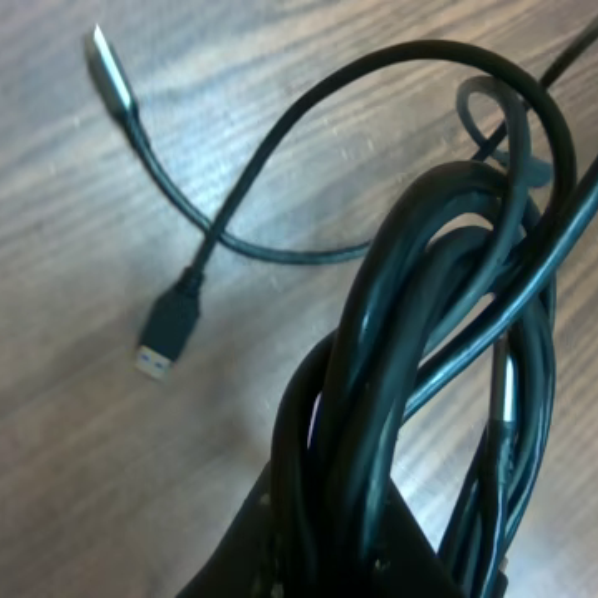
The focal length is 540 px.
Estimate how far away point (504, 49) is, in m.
0.252
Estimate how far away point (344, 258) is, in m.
0.231
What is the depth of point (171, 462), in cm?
21.2
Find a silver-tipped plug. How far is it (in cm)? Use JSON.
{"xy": [107, 68], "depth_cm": 20.2}
